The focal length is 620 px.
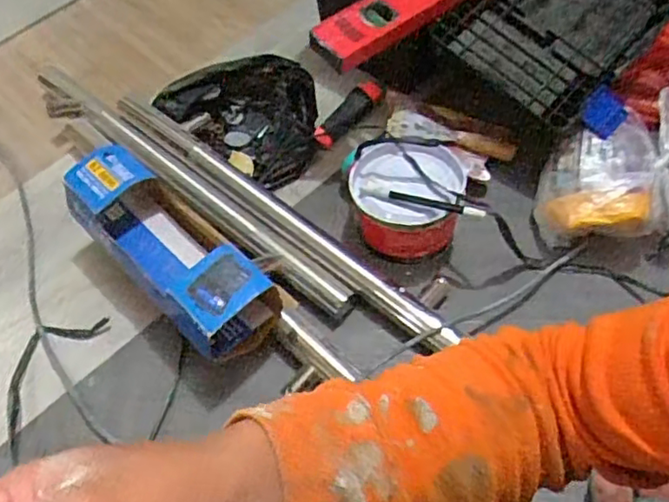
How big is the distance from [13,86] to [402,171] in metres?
0.699

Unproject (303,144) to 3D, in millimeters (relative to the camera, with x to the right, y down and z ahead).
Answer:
(-42, -147, 848)

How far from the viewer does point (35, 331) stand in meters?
0.724

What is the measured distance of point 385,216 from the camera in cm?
69.9

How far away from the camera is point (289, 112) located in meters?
0.884

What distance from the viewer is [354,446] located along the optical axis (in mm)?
250

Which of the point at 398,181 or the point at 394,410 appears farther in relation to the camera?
the point at 398,181

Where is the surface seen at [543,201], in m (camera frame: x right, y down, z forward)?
(0.242, -0.057, 0.713)

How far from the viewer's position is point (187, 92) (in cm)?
87.7

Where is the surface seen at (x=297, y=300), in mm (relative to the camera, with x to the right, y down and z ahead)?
(-43, 57, 718)

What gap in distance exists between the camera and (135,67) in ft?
3.249

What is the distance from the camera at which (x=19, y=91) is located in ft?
3.322

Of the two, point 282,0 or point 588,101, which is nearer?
point 588,101

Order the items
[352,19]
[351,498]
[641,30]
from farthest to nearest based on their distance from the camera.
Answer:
1. [641,30]
2. [352,19]
3. [351,498]

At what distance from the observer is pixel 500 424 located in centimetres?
30.2

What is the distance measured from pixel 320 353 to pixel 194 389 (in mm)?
147

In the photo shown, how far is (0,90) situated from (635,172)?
0.959 meters

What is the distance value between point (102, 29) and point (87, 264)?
51.9 centimetres

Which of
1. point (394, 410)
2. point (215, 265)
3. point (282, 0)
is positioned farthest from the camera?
point (282, 0)

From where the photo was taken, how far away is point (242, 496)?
21.4 centimetres

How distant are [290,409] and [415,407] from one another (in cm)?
6.4

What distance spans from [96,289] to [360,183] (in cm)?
35.0
